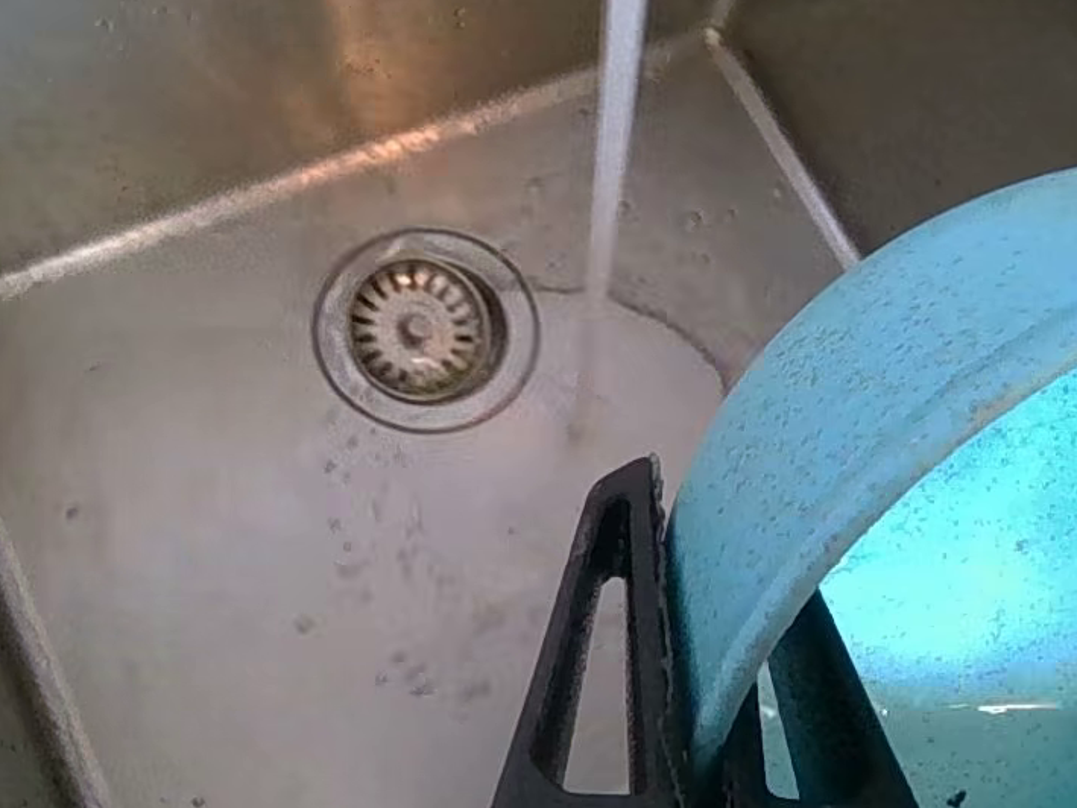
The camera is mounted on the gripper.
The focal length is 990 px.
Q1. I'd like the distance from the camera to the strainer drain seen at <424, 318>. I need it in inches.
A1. 20.7

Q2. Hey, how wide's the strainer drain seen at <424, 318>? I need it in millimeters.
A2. 116

